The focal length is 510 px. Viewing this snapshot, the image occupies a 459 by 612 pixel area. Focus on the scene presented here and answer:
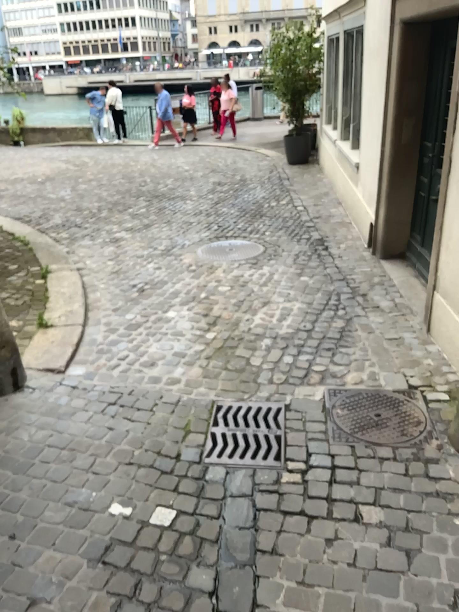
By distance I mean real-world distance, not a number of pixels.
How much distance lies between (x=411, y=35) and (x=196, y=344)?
9.55ft

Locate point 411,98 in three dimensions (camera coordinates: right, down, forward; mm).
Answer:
(1489, -1640, 4195)

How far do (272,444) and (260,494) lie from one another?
0.35 meters

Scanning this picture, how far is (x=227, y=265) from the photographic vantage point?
15.3ft

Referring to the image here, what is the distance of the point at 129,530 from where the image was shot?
6.41 ft

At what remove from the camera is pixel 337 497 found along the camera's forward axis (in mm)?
2113

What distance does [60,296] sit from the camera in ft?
13.5

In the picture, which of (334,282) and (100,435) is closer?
(100,435)

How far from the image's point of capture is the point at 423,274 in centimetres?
448

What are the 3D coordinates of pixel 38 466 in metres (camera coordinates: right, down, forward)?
(-0.85, 0.74, 2.29)

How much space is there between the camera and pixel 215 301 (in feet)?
13.3

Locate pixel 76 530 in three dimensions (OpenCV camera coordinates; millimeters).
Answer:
(-575, 875, 1946)

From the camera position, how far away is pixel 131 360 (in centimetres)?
325

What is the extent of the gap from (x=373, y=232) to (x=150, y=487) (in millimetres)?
3461

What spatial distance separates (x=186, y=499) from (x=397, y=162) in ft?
11.3

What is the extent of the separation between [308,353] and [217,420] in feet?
2.94

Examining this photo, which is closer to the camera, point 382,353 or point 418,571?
point 418,571

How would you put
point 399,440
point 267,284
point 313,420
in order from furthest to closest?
1. point 267,284
2. point 313,420
3. point 399,440

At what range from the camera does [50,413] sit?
2.68 metres

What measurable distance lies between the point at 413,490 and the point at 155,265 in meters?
3.17

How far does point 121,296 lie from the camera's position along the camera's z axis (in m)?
4.18

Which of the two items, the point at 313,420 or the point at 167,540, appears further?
the point at 313,420

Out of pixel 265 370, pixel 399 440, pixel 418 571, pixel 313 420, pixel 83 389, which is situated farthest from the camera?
pixel 265 370
